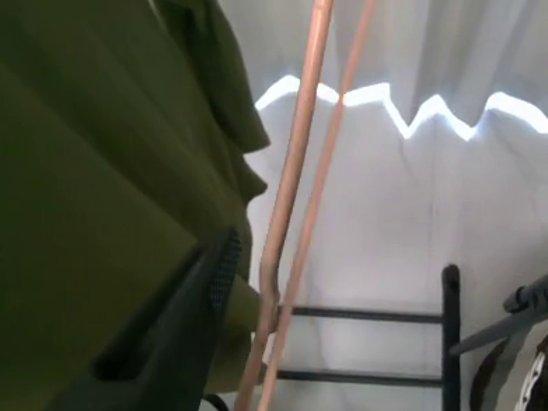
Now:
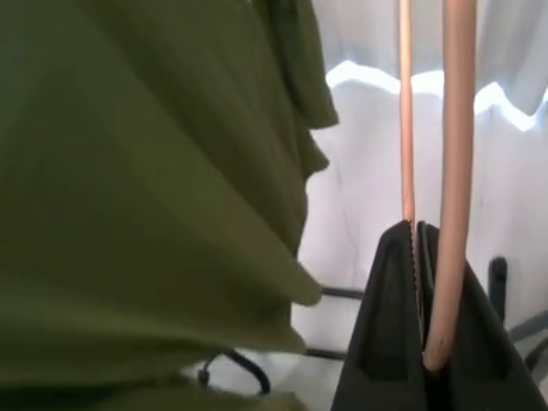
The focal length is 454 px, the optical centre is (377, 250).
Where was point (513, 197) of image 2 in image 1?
[461, 205]
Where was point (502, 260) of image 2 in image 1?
[454, 267]
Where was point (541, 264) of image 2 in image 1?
[492, 269]
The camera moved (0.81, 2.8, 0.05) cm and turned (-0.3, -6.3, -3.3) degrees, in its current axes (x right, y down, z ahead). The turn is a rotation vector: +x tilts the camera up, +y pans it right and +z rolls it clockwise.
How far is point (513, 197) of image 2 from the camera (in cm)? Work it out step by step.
Match in image 1: (461, 205)
Lens distortion: small
With the camera's turn undone = (461, 205) rotated by (0.3, 6.3, 3.3) degrees = (517, 208)
Parallax in y = 208 - 197 = 11 px
Pixels from centre = 208 - 250 = -42 px
Depth = (focal length × move down - pixels from centre × move ahead) / parallax = (454 × 2.8 - (-42) × 0.05) / 11 = (1271.2 - (-2.1)) / 11 = 1273.3 / 11 = 115.8 cm
